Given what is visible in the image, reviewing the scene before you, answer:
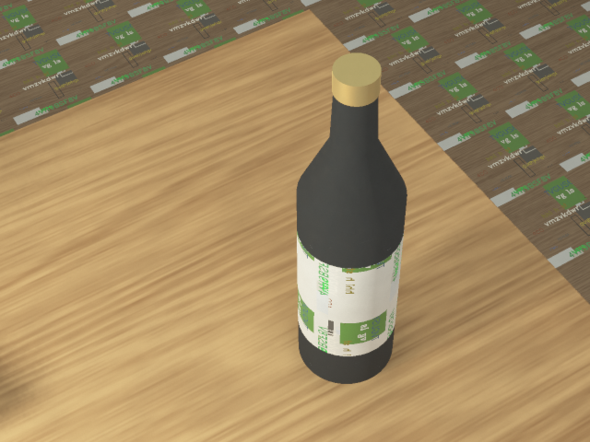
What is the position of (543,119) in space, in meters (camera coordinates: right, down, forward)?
(0.486, -0.199, 2.325)

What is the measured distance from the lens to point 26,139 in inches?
43.51

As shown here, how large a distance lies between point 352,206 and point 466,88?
165.0cm

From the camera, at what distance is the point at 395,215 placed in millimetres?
797

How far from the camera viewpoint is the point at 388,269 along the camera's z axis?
836mm

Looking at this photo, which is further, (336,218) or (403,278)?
(403,278)

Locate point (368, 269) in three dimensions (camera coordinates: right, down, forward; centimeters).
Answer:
(5.1, 3.3, 82.1)

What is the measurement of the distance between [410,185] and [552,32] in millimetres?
1529

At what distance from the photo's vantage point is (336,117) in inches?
29.31

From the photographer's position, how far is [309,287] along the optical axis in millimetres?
858

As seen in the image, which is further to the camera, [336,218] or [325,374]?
[325,374]

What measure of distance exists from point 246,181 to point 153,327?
17.3cm

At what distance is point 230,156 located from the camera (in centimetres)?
108.9

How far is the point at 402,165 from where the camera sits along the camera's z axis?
108.0 cm

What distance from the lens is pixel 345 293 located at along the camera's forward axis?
0.840 meters

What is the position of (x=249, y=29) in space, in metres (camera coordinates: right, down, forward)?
(-0.096, -0.404, 2.502)

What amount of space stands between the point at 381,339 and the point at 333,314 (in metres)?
0.058

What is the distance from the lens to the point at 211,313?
97.8 cm

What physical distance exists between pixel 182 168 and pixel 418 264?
234mm

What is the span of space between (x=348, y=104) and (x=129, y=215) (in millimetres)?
370

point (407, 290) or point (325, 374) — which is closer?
point (325, 374)

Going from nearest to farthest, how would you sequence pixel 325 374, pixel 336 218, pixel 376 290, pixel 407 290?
1. pixel 336 218
2. pixel 376 290
3. pixel 325 374
4. pixel 407 290

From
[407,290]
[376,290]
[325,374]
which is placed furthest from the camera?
[407,290]
